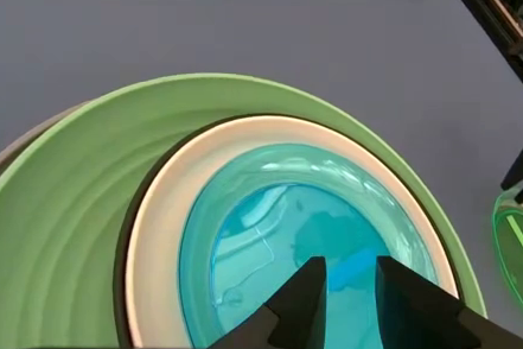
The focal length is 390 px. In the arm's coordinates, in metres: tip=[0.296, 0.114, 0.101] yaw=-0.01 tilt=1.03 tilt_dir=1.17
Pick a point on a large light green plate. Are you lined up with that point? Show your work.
Large light green plate: pixel (26, 297)
Spot straight below the gripper: (211, 348)
Gap right in the picture ≈ -0.081 m
Gap up in the picture ≈ 0.005 m
Picture right, in the arm's axes = (cos(yaw), sin(yaw)) = (cos(-0.01), sin(-0.01)) = (1.000, -0.010)
Picture up, in the arm's axes = (-sin(yaw), cos(yaw)) = (0.010, 1.000)
Move = gap right * picture right + gap up * picture up = -0.081 * (1.000, -0.010) + 0.005 * (0.010, 1.000) = (-0.081, 0.006) m
New position = tip + move = (0.296, 0.114) + (-0.081, 0.006) = (0.215, 0.120) m
Distance to move = sqrt((-0.081)^2 + 0.006^2) = 0.081 m
Lined up (within 0.02 m)? 0.081 >= 0.02, so no
